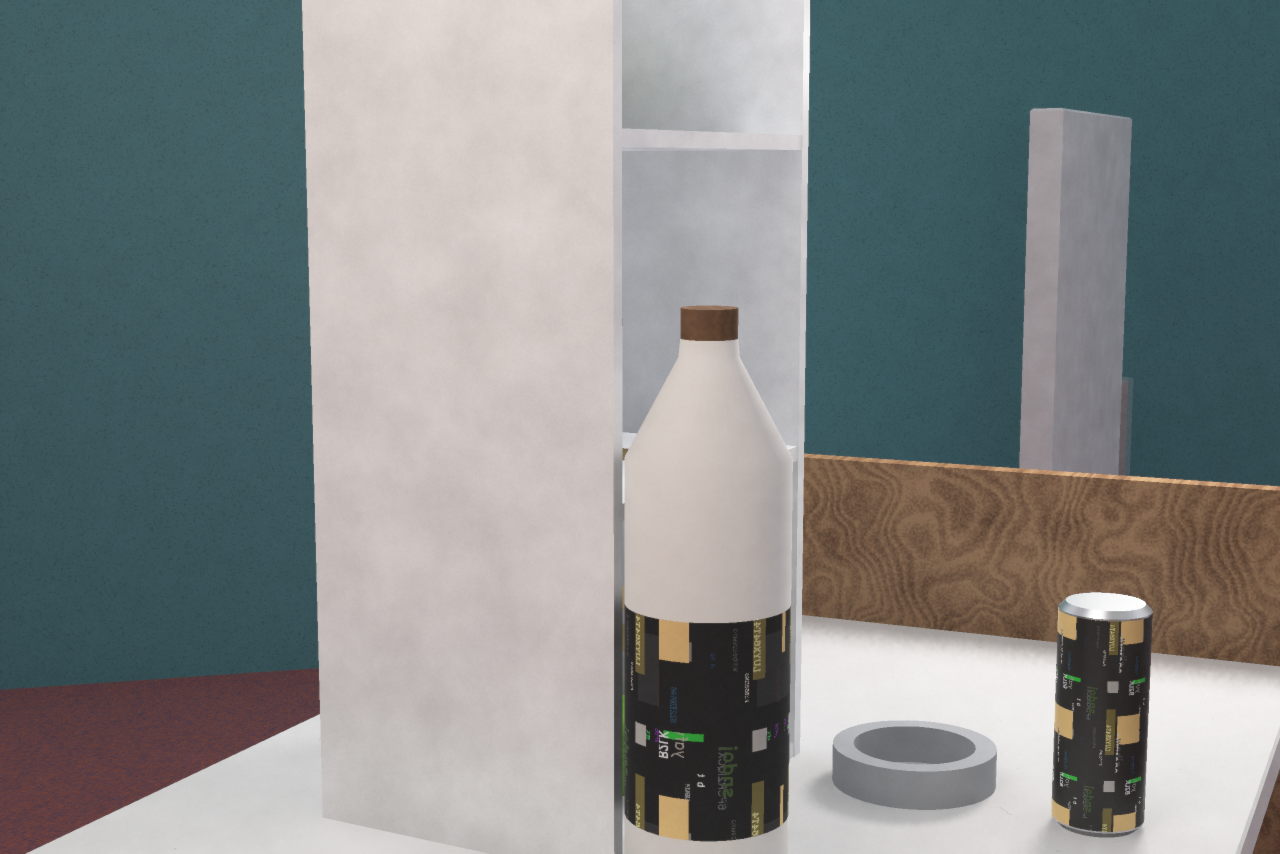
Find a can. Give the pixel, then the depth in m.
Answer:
(1101, 714), 1.033 m

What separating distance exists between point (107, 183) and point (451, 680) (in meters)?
2.840

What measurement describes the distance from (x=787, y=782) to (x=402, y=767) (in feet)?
0.757

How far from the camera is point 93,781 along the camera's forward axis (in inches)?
124.03

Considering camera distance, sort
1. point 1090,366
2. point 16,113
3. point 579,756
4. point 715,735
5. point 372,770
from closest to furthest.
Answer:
point 715,735
point 579,756
point 372,770
point 1090,366
point 16,113

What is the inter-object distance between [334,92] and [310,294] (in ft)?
0.377

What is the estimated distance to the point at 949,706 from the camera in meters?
1.301

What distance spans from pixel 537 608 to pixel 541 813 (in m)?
0.116

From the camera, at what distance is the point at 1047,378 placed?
2982mm

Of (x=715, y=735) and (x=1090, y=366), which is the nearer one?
(x=715, y=735)

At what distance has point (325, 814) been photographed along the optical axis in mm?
1077

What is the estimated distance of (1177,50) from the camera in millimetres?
4170

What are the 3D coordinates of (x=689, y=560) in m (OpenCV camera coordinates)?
(0.025, 0.067, 0.913)

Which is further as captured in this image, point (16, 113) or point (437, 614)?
point (16, 113)

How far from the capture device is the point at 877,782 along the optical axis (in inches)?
43.24

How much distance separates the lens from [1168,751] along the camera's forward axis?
3.941ft

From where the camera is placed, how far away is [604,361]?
94.6 cm

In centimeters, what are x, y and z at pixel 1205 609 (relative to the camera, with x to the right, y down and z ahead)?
(44.4, 14.3, 142.4)
